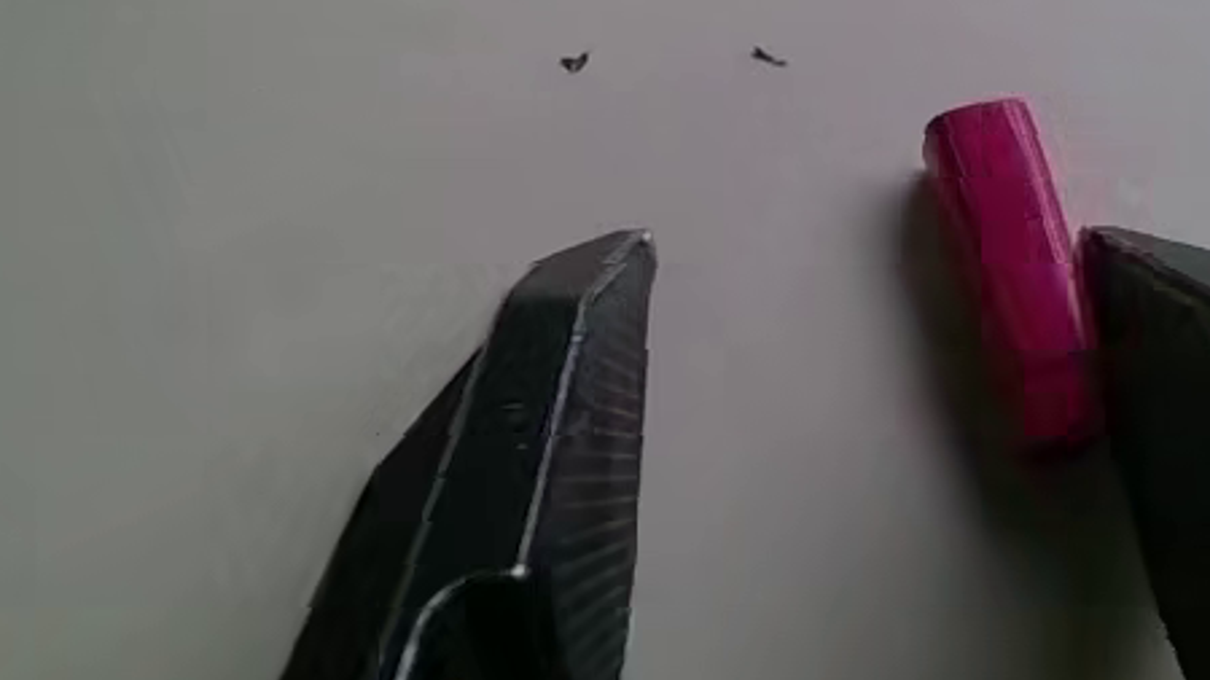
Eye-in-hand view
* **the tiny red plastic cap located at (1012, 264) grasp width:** 1.0cm
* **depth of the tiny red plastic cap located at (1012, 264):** 9.8cm
